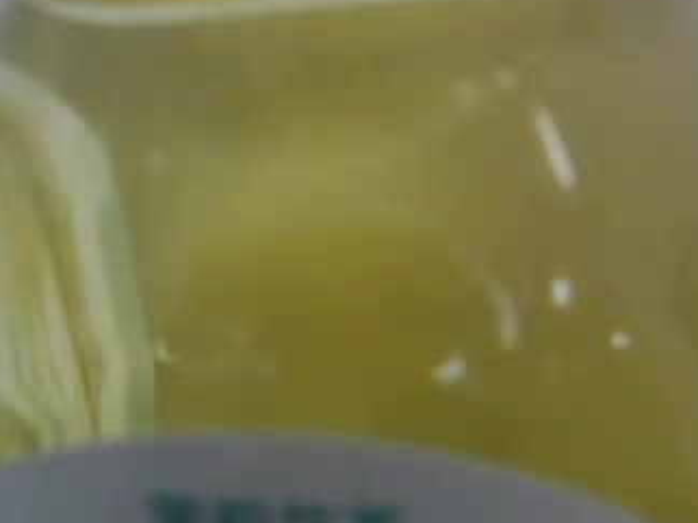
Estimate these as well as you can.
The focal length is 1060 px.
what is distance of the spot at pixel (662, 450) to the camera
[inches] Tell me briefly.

Estimated at 3.8 in.

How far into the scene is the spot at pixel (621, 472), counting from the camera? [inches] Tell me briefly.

Its depth is about 3.9 in.

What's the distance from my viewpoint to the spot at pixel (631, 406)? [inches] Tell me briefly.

Roughly 4.2 in.

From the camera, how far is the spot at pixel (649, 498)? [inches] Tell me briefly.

Maybe 3.6 in.

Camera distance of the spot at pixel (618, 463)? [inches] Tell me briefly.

3.9 in, roughly.

